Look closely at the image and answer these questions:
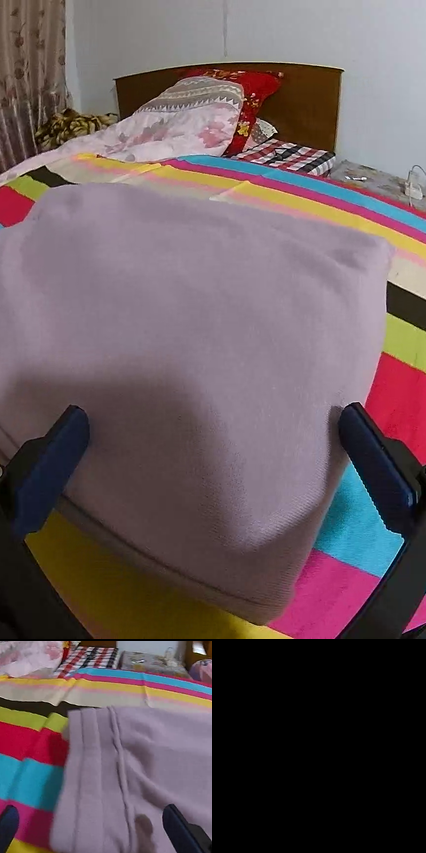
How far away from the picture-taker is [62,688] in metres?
0.397

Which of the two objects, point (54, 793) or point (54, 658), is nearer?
point (54, 793)

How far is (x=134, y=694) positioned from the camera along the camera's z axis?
390 millimetres

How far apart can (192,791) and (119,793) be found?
66 mm

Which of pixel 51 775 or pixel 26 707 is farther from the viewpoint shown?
pixel 26 707

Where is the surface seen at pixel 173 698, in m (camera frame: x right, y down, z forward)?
(0.154, -0.111, 0.392)

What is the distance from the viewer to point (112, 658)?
118.1 cm

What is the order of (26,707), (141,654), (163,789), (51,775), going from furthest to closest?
(141,654) > (26,707) > (51,775) > (163,789)

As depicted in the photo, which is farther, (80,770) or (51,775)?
(51,775)

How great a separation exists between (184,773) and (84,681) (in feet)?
1.152

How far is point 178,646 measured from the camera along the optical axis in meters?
1.354

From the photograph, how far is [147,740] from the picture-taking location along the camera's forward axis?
185 millimetres

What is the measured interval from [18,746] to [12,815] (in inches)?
7.28

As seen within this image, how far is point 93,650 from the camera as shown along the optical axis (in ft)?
4.293

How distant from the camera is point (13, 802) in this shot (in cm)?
18.9

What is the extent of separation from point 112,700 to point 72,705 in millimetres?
82

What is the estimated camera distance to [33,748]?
0.831 feet

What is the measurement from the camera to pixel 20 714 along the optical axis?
12.27 inches

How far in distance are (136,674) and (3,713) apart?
354mm

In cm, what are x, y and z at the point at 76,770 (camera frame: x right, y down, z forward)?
(-2.6, 2.1, 16.5)

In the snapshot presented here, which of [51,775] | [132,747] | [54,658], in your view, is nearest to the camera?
[132,747]

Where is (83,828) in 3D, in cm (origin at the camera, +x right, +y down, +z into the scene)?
(-1.4, 5.3, 11.2)

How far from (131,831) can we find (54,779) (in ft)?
0.429
